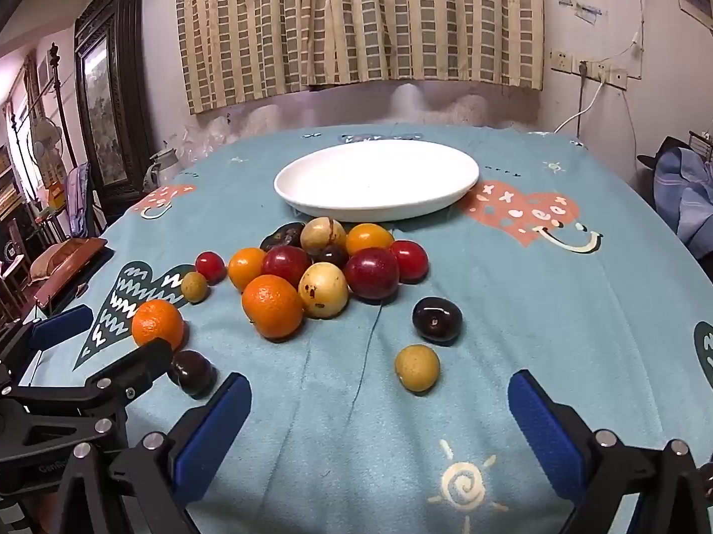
From where the picture was taken, the white oval plate is about 40.2 centimeters away.
The span of the small yellow-green fruit at (x=417, y=365) from edge to edge is 2.5 centimeters.
Measured from the camera, the closer of the small yellow fruit at (x=195, y=283) and the small yellow-green fruit at (x=417, y=365) is the small yellow-green fruit.
